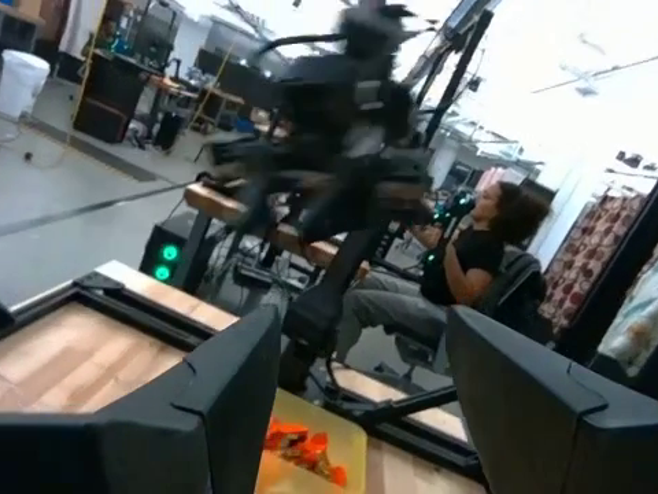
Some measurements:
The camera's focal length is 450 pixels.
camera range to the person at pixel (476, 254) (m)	2.10
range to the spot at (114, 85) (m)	4.97
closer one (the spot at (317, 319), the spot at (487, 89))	spot at (317, 319)
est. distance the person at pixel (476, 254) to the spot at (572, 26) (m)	3.19
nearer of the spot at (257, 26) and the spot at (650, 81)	spot at (650, 81)
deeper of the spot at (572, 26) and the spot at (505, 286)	spot at (572, 26)
